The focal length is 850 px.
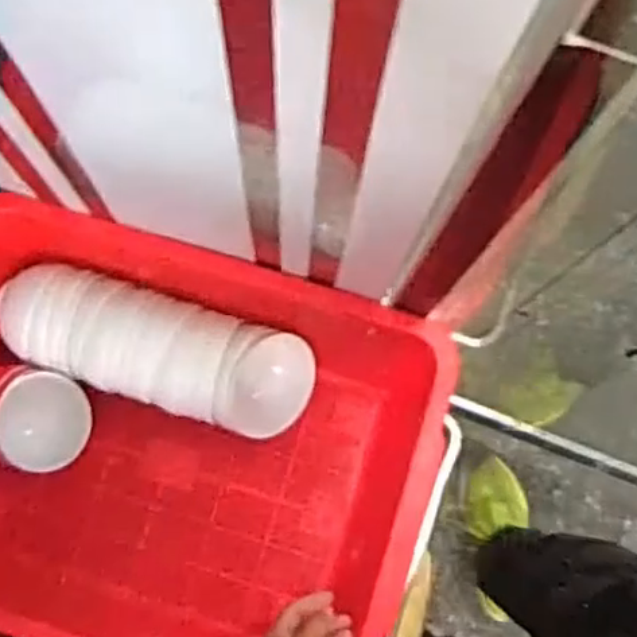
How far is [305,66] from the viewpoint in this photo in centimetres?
45.6

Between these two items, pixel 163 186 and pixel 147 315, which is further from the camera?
pixel 147 315

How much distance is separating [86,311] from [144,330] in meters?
0.064

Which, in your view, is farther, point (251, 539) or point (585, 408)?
point (585, 408)

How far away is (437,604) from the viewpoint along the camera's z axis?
1.459 meters

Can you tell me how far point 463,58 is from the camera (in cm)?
41.3

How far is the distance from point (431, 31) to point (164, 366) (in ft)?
1.919

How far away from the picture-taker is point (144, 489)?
97.3 centimetres

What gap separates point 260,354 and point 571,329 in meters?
0.787

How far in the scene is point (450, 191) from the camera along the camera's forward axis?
0.562 m

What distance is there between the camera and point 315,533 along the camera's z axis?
3.127 feet

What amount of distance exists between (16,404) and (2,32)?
0.471m

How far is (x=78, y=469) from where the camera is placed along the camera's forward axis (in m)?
0.959

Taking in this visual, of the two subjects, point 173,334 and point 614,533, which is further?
point 614,533

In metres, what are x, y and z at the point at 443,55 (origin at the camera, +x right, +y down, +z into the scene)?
(0.059, -0.124, 0.414)

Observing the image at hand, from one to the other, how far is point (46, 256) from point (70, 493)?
27.2cm

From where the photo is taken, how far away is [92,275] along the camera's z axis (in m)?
0.926

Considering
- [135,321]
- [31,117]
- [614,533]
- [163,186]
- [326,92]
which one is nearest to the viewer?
[326,92]

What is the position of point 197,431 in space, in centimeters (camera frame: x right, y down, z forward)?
(-14.4, 13.5, 99.7)

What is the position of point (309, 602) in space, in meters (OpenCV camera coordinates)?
(-0.009, 0.280, 0.823)

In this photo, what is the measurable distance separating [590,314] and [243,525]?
0.863m

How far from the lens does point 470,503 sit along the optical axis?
4.816 feet

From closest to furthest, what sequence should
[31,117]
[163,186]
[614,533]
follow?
[31,117], [163,186], [614,533]
